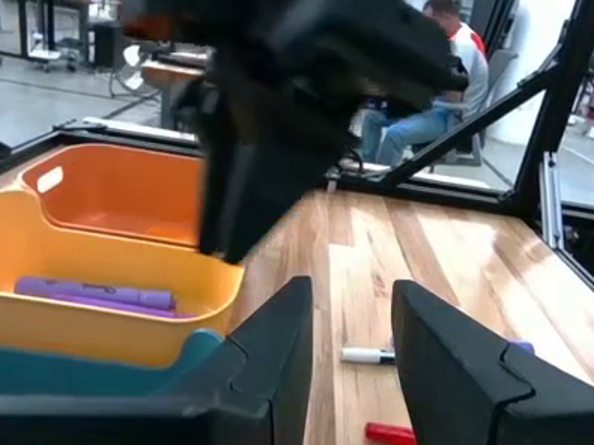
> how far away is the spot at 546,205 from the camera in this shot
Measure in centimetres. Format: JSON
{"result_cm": 71.8}
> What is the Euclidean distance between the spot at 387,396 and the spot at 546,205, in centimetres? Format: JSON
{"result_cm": 49.7}
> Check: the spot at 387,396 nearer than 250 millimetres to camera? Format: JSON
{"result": false}
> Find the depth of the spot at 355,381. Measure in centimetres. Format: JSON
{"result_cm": 37.5}
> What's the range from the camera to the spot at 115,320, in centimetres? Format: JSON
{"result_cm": 26.9}
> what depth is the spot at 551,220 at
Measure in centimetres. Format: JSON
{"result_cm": 70.1}
